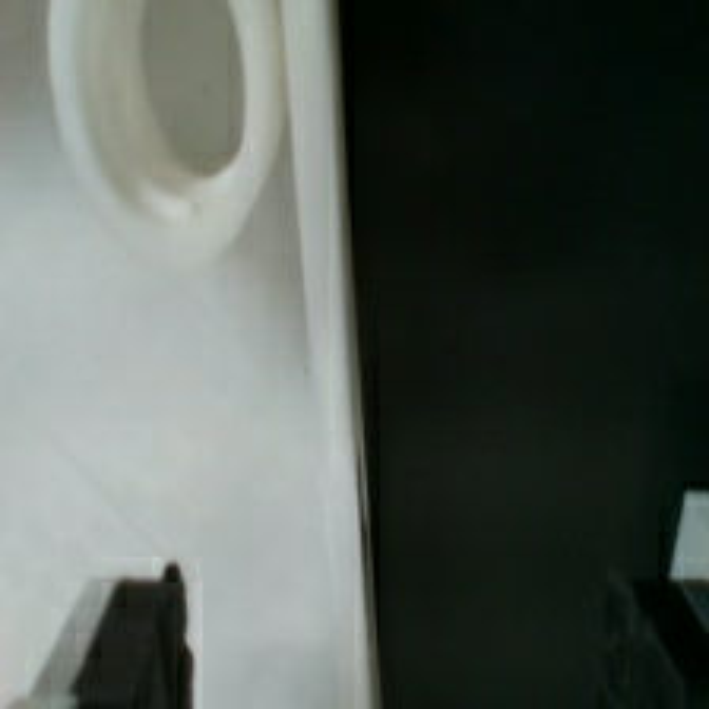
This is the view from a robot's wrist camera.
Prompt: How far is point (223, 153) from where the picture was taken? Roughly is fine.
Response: Maybe 10 cm.

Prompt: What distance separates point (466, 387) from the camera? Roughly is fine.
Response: 12 cm, roughly.

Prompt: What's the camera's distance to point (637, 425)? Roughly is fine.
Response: Estimated at 12 cm.

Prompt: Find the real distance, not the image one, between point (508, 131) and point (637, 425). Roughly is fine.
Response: I get 5 cm.

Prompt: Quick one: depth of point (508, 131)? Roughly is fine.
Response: The depth is 11 cm.

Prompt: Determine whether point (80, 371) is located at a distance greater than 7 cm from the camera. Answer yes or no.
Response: Yes.

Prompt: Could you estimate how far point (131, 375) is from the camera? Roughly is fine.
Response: 12 cm.

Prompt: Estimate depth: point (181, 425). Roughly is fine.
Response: I'd estimate 12 cm.

